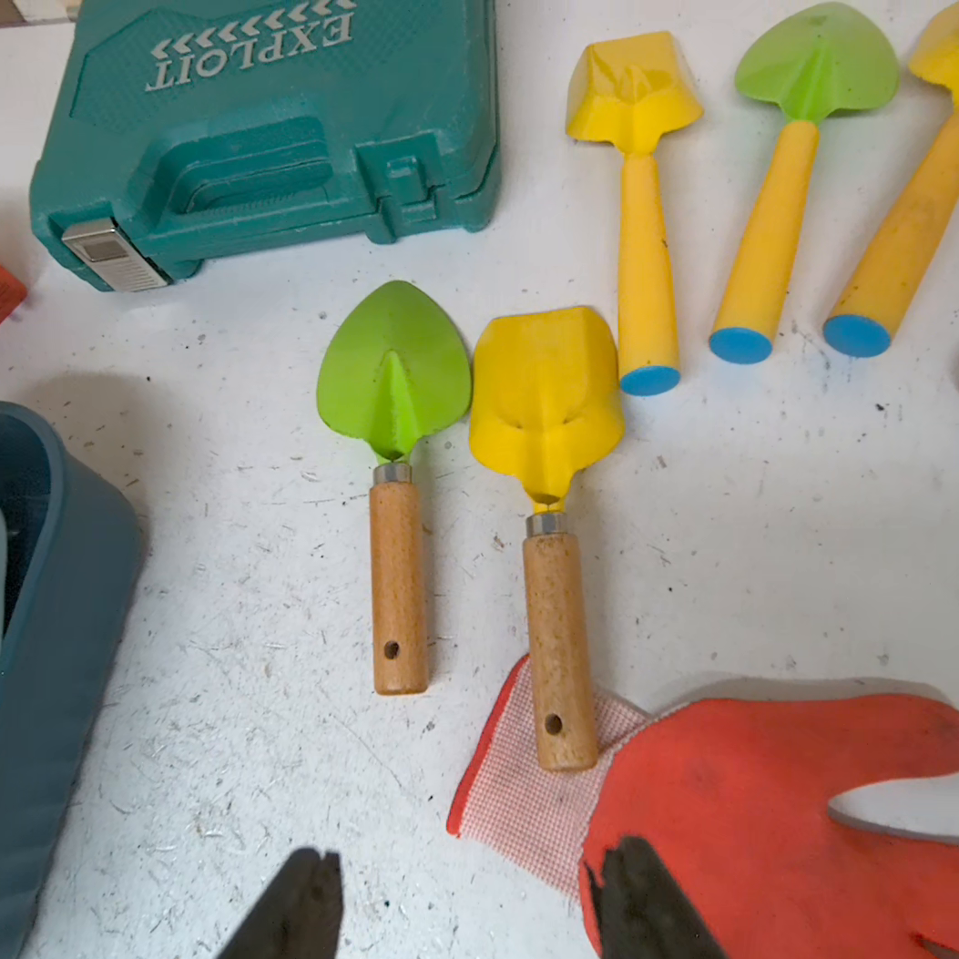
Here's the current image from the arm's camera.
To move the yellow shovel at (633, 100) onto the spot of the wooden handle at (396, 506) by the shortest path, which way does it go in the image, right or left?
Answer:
Left.
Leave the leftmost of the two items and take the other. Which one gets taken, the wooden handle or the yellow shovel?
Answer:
The yellow shovel.
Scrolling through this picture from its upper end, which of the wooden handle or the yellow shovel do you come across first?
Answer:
The yellow shovel.
